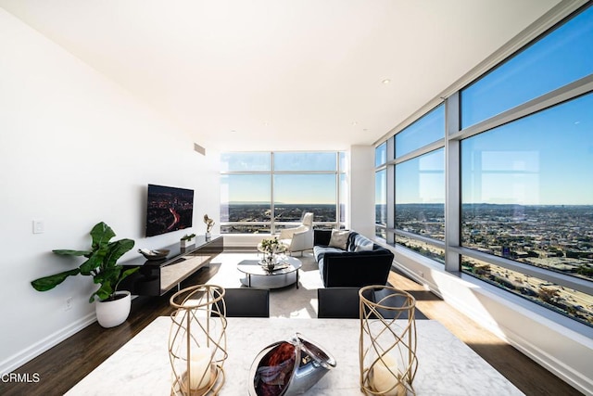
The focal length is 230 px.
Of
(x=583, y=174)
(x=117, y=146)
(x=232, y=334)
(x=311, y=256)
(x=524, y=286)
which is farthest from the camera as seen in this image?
(x=311, y=256)

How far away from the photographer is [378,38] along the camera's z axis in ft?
7.00

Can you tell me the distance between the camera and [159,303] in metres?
3.04

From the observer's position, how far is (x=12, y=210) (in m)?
1.90

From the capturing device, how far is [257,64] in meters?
2.51

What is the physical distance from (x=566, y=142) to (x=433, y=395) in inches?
102

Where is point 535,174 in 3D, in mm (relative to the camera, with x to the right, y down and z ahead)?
(2319, -225, 2227)

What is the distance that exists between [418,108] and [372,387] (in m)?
4.01

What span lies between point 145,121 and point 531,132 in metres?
4.77

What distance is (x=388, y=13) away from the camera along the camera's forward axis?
6.11 ft

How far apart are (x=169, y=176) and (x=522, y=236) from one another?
495 cm

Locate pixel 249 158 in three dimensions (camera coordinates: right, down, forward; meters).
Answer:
(-1.40, -1.19, 6.84)

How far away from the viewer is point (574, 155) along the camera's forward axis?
6.38ft

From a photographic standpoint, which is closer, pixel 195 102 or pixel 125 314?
pixel 125 314

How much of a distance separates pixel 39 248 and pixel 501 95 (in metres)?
4.87

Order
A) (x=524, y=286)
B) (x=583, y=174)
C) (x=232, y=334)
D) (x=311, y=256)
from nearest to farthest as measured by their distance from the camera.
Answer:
(x=232, y=334) < (x=583, y=174) < (x=524, y=286) < (x=311, y=256)

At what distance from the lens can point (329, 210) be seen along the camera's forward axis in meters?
6.86

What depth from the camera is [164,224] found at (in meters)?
3.79

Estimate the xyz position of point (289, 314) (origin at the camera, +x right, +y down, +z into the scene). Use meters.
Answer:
(-0.08, 1.39, 2.72)

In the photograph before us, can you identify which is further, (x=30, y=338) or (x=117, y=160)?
(x=117, y=160)

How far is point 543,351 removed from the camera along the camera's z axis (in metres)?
1.92

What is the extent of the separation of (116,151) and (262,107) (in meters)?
2.06

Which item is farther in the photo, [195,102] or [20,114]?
[195,102]
